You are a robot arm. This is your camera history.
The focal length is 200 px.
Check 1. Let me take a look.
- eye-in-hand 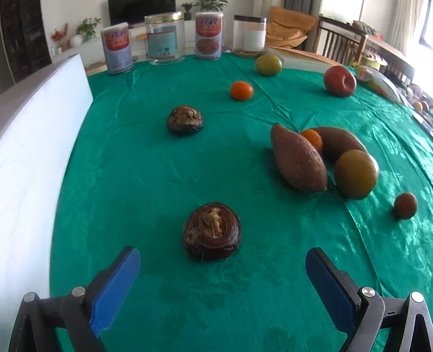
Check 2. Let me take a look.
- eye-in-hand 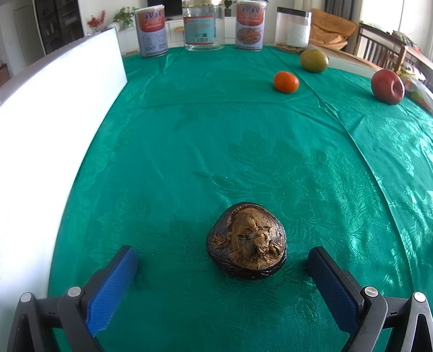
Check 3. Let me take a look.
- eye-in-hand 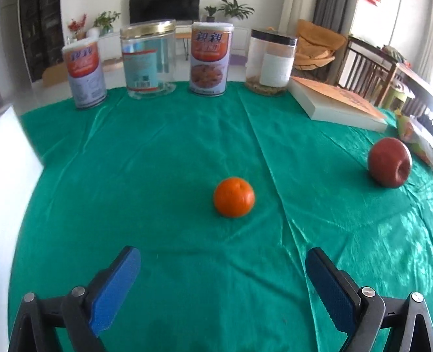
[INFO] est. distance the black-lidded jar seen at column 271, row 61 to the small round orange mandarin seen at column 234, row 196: 261mm
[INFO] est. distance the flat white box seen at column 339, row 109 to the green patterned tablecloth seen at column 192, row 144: 261mm
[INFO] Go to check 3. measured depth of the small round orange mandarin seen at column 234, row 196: 156mm
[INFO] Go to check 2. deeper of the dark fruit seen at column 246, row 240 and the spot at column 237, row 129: the spot at column 237, row 129
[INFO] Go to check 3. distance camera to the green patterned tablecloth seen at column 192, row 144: 228mm
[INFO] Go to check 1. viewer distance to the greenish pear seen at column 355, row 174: 151mm
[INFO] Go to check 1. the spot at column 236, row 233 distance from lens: 135mm
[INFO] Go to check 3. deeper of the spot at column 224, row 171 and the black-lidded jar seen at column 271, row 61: the black-lidded jar seen at column 271, row 61
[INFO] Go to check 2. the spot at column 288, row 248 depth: 111mm
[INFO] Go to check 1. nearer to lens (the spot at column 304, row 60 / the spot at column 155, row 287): the spot at column 155, row 287
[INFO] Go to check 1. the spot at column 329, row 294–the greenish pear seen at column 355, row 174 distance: 121mm
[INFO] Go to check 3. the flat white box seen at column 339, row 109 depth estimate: 290mm
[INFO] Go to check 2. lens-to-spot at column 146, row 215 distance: 129mm
